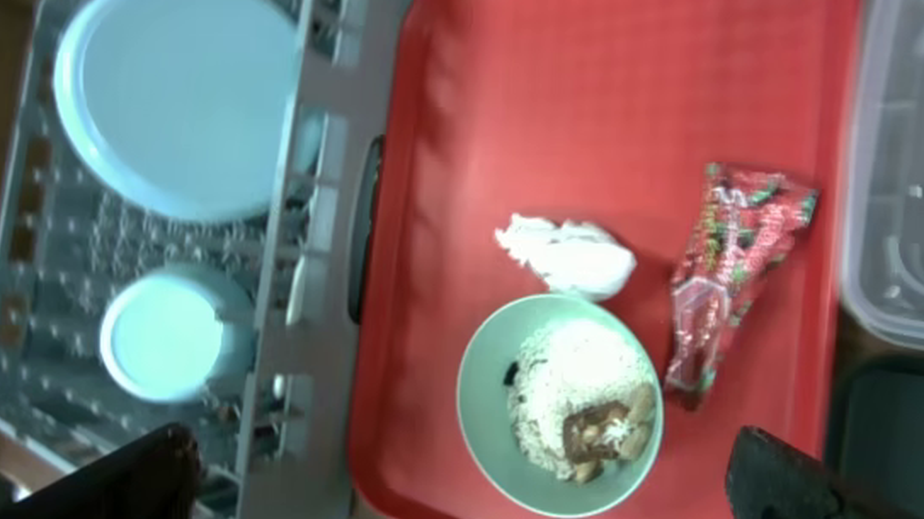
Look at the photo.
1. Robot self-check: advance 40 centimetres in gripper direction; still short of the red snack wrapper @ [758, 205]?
No.
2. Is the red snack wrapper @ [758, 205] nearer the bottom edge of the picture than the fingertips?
No.
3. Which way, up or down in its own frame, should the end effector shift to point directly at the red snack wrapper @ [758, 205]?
Down.
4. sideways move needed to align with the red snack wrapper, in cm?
Right by 15.7 centimetres.
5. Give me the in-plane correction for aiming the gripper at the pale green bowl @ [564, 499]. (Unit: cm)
Right by 5.6 centimetres, down by 18.7 centimetres.
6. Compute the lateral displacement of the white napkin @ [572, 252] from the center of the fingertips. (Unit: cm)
Right by 6.3 centimetres.
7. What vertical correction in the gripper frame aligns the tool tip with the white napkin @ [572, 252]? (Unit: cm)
Down by 6.5 centimetres.
